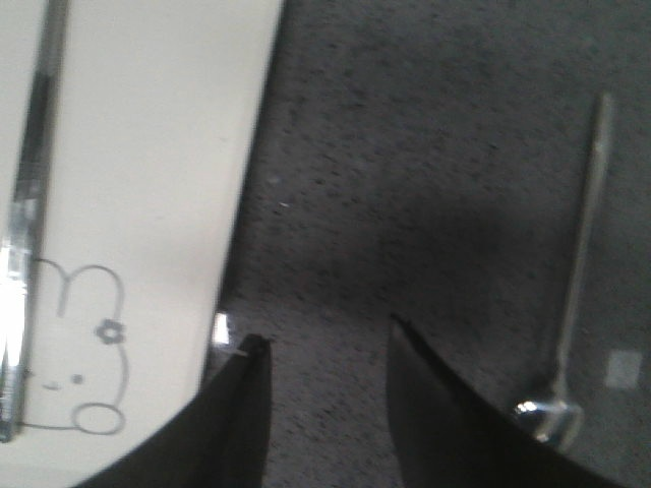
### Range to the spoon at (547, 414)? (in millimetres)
237 millimeters

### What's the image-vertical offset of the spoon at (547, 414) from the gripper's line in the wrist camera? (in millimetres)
down by 92 millimeters

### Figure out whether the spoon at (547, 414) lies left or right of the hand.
right

